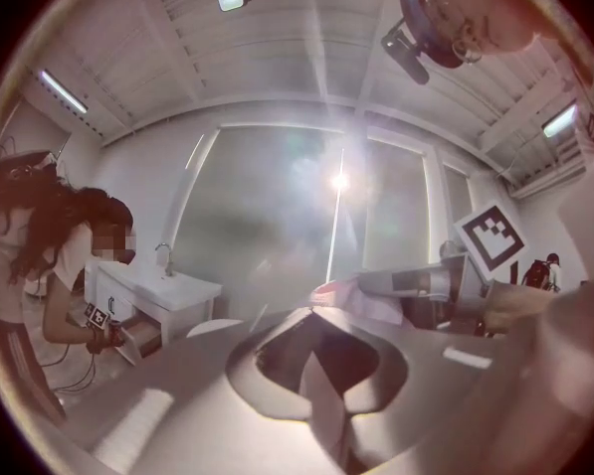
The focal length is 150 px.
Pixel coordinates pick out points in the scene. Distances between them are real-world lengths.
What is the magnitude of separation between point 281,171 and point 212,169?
2.487 feet

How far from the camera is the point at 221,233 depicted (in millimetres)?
1264

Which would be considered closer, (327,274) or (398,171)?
(327,274)

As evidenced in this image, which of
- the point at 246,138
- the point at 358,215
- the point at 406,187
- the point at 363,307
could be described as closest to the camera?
the point at 363,307

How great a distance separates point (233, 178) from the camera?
136.7 cm

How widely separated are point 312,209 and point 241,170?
2.705 feet

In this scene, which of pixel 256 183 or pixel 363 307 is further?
pixel 256 183

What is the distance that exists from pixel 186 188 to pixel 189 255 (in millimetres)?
694

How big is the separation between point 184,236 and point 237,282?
0.718 m

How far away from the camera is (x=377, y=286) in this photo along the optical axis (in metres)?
0.154

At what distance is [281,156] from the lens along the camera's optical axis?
138.7 cm

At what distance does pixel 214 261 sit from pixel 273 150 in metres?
1.219

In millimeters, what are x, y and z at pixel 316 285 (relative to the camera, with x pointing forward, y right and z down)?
(1143, 155, 384)

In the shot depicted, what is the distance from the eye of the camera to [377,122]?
3.973 ft

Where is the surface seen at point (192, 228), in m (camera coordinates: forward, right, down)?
(1.289, -1.005, -0.088)

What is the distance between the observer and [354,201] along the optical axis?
112.3 cm

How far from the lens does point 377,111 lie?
1105mm

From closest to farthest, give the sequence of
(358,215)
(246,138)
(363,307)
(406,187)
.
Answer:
(363,307) → (358,215) → (406,187) → (246,138)

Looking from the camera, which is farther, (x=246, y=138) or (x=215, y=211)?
(x=246, y=138)

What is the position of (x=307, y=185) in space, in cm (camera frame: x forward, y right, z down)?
(131.0, 9.6, -47.7)

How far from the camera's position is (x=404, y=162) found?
1306 mm

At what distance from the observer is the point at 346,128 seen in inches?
50.57

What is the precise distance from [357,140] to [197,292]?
1.804 metres
